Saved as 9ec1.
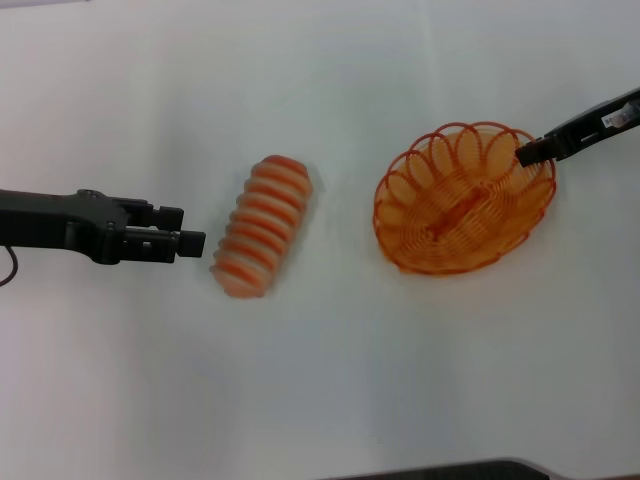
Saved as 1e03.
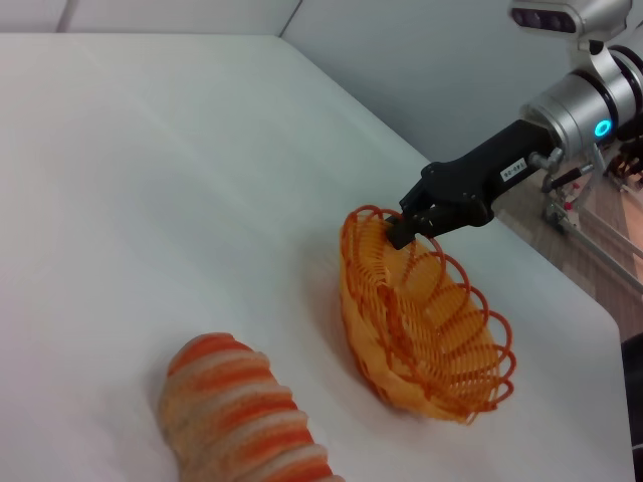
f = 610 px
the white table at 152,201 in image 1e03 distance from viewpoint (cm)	39.6
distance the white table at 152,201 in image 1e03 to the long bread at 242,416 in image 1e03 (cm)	18.1
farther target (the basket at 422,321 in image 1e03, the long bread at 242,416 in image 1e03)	basket
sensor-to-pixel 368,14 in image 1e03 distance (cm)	77.5
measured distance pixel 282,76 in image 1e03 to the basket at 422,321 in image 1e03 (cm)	37.8
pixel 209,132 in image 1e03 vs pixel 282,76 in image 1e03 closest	pixel 209,132 in image 1e03
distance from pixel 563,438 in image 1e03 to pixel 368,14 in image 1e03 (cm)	54.5
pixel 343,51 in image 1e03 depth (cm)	80.2
